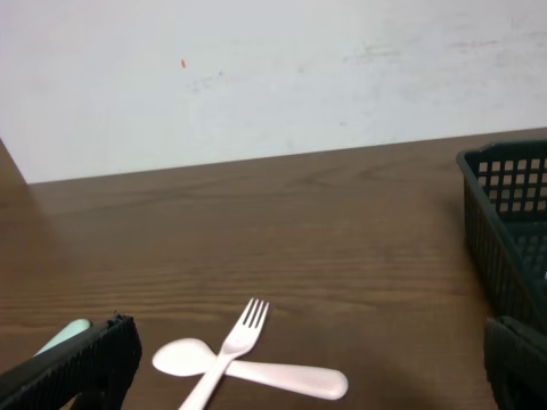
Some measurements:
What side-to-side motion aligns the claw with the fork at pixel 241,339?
0.053m to the left.

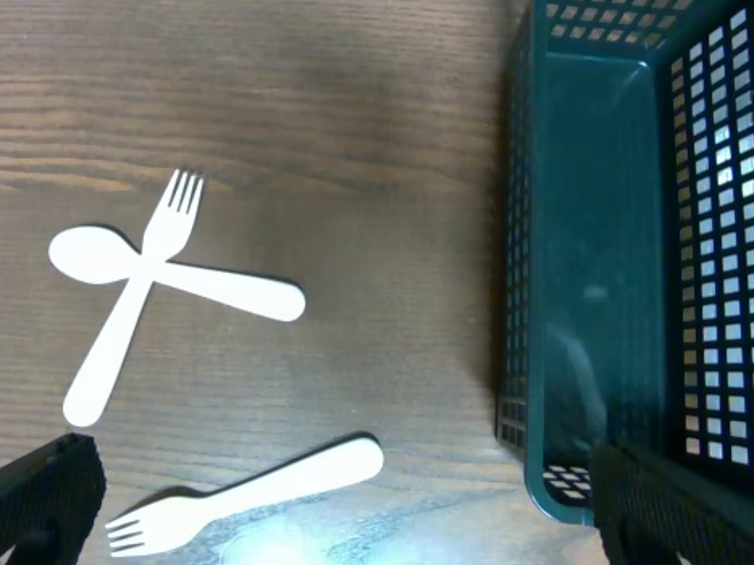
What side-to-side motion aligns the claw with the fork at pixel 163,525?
0.097m to the left.

